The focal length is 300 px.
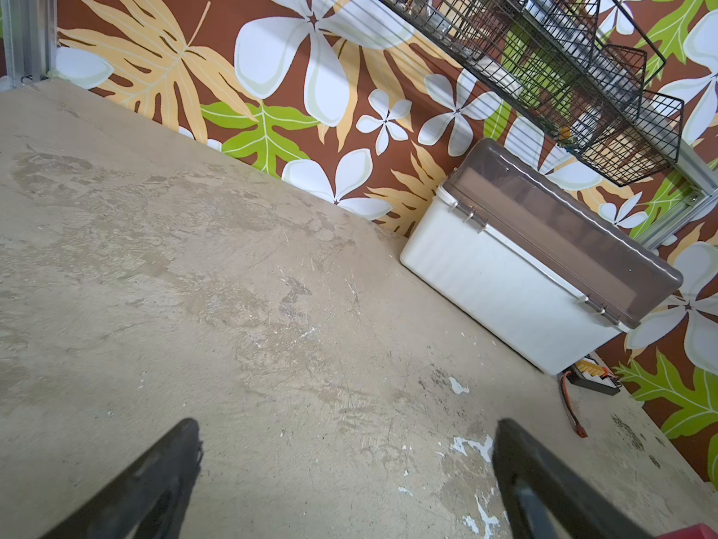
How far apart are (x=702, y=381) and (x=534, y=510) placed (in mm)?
859

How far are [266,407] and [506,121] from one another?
1.942ft

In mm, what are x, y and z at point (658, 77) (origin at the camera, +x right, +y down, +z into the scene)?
(519, -311, 542)

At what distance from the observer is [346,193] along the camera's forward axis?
0.60 meters

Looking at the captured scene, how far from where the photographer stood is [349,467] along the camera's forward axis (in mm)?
235

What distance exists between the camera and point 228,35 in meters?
0.43

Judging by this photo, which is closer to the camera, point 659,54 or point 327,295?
point 327,295

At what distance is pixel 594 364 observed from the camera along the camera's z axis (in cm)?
60.9

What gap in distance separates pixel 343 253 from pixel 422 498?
296mm

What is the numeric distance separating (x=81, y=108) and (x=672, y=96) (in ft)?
3.10

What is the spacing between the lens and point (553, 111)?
0.55 meters

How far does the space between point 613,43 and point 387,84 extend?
1.203 ft

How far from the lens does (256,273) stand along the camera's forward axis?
0.33 meters

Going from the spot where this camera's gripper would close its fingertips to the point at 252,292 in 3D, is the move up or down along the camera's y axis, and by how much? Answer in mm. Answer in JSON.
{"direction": "up", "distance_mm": 28}

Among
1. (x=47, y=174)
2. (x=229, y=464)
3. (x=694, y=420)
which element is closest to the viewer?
(x=229, y=464)

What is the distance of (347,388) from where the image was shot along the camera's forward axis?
28.5 cm

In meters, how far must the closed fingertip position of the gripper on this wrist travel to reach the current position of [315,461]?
0.16

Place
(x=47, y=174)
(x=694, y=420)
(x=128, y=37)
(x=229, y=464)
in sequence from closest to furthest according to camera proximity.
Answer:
(x=229, y=464) < (x=47, y=174) < (x=128, y=37) < (x=694, y=420)

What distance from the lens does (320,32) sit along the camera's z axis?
0.44 m

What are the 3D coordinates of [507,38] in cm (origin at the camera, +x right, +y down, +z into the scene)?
(23.0, -33.6, 47.6)

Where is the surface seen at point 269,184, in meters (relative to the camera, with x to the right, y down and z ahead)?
(-0.147, -0.131, 0.489)

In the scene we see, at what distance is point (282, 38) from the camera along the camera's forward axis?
44.2cm

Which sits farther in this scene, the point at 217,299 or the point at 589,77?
the point at 589,77

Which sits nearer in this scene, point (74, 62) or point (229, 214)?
point (229, 214)

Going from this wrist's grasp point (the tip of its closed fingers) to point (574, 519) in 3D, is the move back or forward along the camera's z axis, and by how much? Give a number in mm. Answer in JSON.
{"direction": "back", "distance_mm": 29}

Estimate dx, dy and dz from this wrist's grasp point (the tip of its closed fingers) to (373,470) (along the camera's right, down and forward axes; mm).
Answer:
(15, 100, 149)

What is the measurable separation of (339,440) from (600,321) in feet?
1.36
